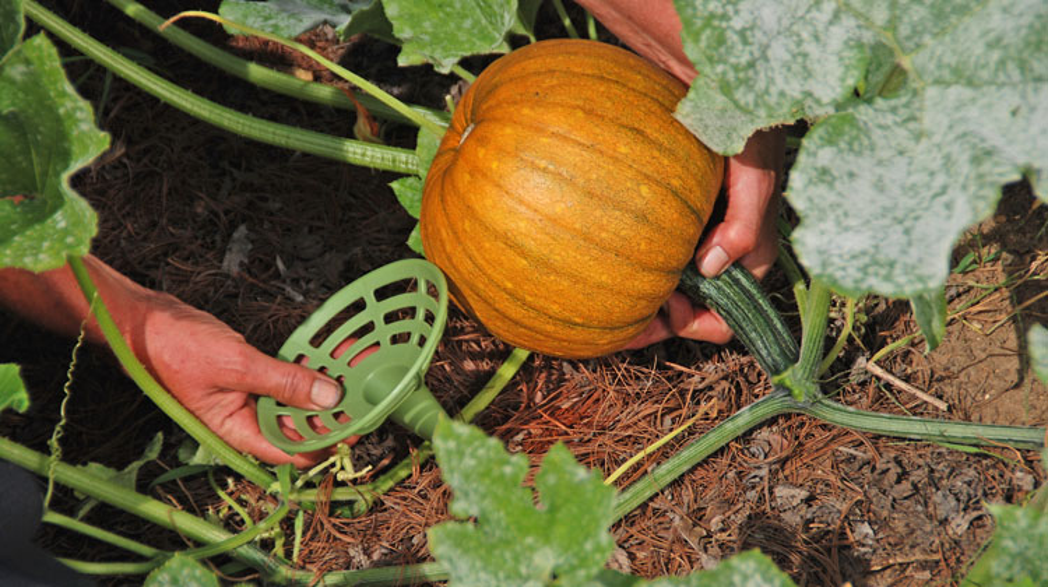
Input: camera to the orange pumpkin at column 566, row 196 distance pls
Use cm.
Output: 68.4 centimetres
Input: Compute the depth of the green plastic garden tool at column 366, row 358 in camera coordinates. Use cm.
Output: 77.7 centimetres
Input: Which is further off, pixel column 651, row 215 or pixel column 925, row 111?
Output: Pixel column 651, row 215
